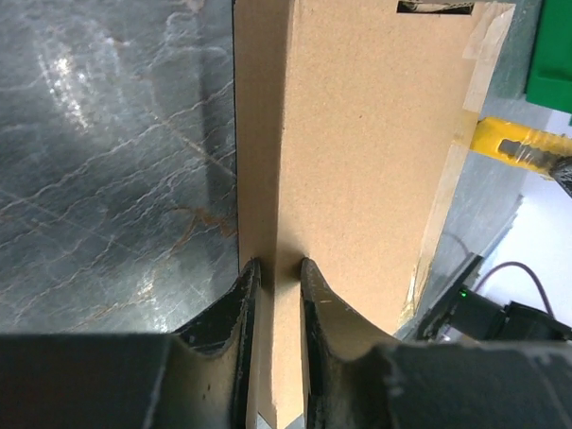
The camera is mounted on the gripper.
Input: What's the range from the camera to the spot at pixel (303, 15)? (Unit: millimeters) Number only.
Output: 97
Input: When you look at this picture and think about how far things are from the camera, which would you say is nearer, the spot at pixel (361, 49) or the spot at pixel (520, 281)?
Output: spot at pixel (361, 49)
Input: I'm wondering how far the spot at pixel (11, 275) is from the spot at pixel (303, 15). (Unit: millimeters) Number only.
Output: 103
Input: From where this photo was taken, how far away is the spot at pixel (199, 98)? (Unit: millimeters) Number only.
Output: 117
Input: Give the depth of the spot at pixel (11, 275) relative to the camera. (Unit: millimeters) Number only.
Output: 97
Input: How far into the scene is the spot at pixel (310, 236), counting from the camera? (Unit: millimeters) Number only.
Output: 140
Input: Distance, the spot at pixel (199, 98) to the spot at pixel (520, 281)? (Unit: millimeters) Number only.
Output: 868
